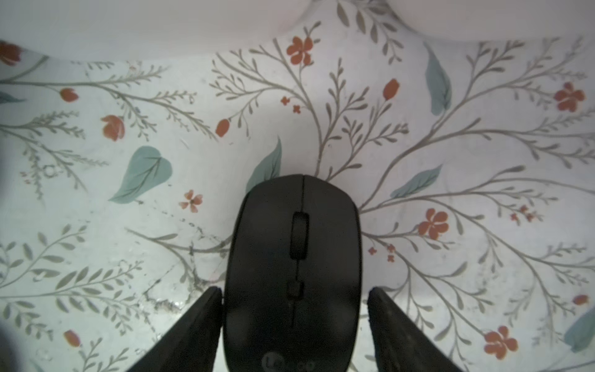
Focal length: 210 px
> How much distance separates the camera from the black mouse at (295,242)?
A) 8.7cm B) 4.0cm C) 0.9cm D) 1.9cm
A
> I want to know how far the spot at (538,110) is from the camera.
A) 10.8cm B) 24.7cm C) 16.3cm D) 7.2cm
A
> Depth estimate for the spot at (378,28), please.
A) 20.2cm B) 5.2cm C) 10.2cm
C
